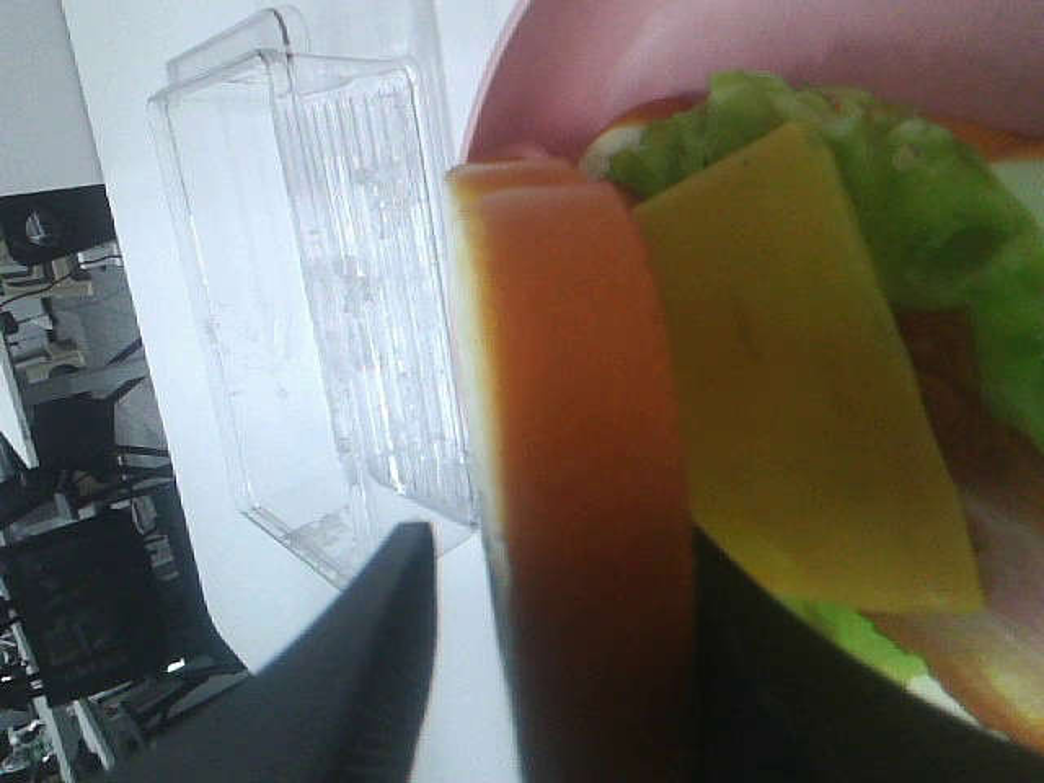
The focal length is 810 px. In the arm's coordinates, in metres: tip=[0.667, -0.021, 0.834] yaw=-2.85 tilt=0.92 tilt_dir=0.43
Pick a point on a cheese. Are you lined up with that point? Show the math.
Cheese: at (821, 485)
Spot straight below the gripper: (748, 451)
Gap right in the picture ≈ 0.015 m
Gap up in the picture ≈ 0.001 m
Picture right, in the arm's axes = (cos(yaw), sin(yaw)) = (cos(-2.85), sin(-2.85)) = (-0.958, -0.287)
Picture up, in the arm's axes = (-sin(yaw), cos(yaw)) = (0.287, -0.958)
Move = gap right · picture right + gap up · picture up = 0.015 · (-0.958, -0.287) + 0.001 · (0.287, -0.958) = (-0.014, -0.005) m
New position = tip + move = (0.667, -0.021) + (-0.014, -0.005) = (0.653, -0.026) m
Distance to move = √((-0.014)² + (-0.005)²) = 0.015 m
Lined up (within 0.02 m)? 0.015 < 0.02, so yes
